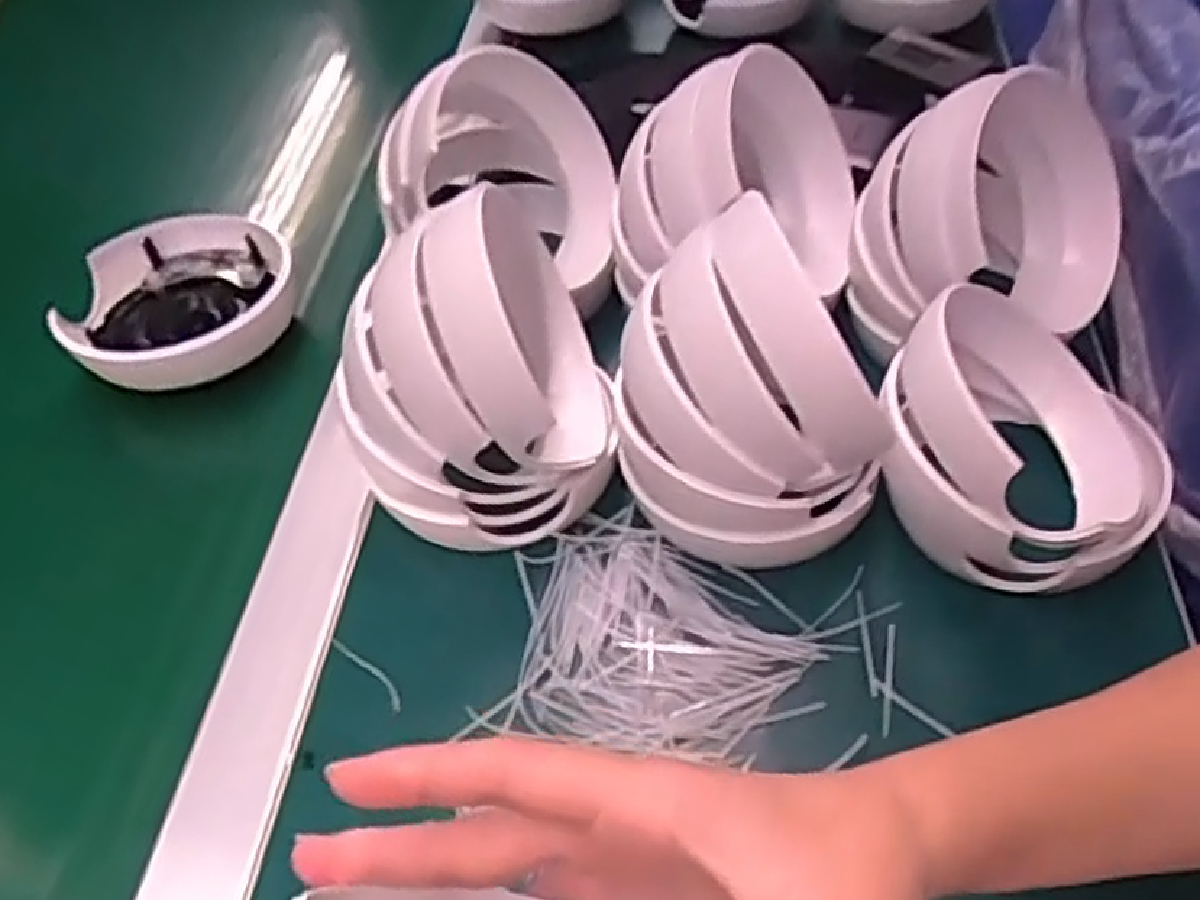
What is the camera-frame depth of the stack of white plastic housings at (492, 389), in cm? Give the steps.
Edges: (399, 235), (541, 541)
Real size across the line of sight ≈ 13.8 cm
Apparent size = √((541 - 399)² + (541 - 235)²) = 337 px
Focal length ≈ 1090 px
Distance = focal length × real size / apparent size = 1090 × 13.8 / 337 = 44.6 cm
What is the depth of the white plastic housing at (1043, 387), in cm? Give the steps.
Edges: (899, 348), (1125, 563)
Real size across the line of sight ≈ 12.6 cm
Apparent size = √((1125 - 899)² + (563 - 348)²) = 312 px
Distance = focal length × real size / apparent size = 1090 × 12.6 / 312 = 44.0 cm
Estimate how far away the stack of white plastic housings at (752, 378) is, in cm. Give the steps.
Edges: (681, 241), (842, 540)
Real size across the line of sight ≈ 13.5 cm
Apparent size = √((842 - 681)² + (540 - 241)²) = 340 px
Distance = focal length × real size / apparent size = 1090 × 13.5 / 340 = 43.3 cm
